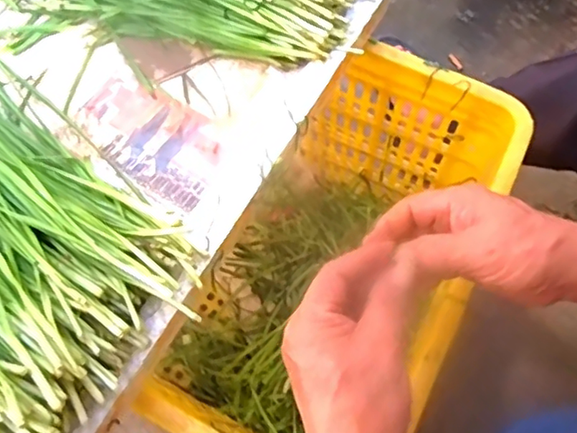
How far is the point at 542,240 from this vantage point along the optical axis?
35.6 cm

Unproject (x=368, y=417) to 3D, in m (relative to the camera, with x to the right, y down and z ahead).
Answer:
(0.044, 0.108, 0.316)

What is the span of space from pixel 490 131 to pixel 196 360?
0.48m

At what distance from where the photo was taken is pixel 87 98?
532 millimetres

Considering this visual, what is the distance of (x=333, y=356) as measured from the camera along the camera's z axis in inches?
12.88

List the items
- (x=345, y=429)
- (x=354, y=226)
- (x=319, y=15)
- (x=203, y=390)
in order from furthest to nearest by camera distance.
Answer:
1. (x=203, y=390)
2. (x=354, y=226)
3. (x=319, y=15)
4. (x=345, y=429)

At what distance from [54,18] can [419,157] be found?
43.6 cm

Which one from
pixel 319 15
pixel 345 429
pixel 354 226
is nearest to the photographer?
pixel 345 429

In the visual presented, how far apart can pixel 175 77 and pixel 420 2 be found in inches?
25.96

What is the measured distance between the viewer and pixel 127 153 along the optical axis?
508 mm

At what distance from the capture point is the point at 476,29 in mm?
1004

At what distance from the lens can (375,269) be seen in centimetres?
36.1

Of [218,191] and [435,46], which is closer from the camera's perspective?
[218,191]

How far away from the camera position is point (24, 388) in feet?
1.14

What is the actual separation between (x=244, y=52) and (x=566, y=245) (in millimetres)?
325

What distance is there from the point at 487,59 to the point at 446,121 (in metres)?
0.45

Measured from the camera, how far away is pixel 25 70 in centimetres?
53.7

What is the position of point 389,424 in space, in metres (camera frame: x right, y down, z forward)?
(0.055, 0.113, 0.316)

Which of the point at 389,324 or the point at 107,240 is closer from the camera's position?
the point at 389,324

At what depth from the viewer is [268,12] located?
1.638ft

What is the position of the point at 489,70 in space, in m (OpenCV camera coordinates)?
(0.359, -0.259, 0.970)

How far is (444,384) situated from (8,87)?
0.64 m
